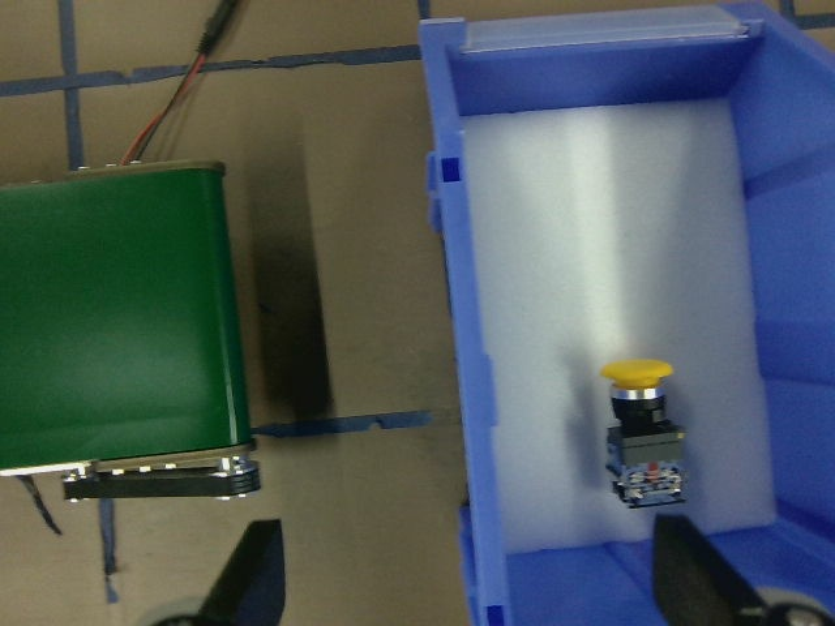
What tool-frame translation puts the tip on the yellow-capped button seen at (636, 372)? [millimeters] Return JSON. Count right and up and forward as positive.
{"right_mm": 105, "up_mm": 6, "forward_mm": 173}
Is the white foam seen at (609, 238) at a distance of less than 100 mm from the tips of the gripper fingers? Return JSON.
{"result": false}
